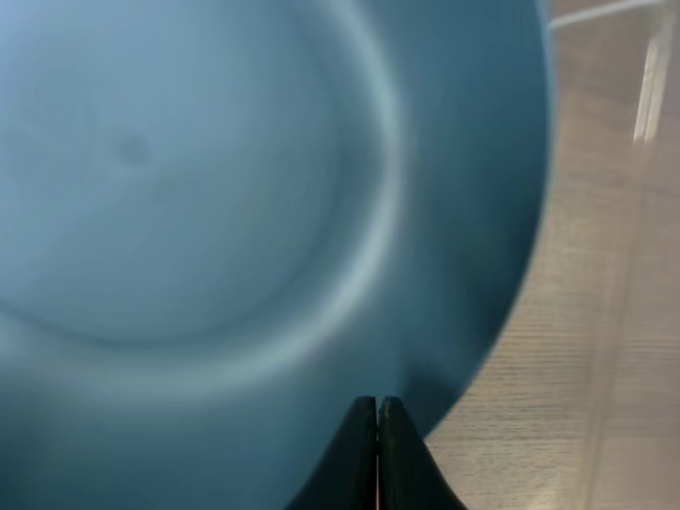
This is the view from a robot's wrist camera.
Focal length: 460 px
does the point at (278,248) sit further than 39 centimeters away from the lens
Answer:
no
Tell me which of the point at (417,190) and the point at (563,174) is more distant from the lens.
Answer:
point at (563,174)
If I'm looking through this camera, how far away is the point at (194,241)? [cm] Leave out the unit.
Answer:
15.8
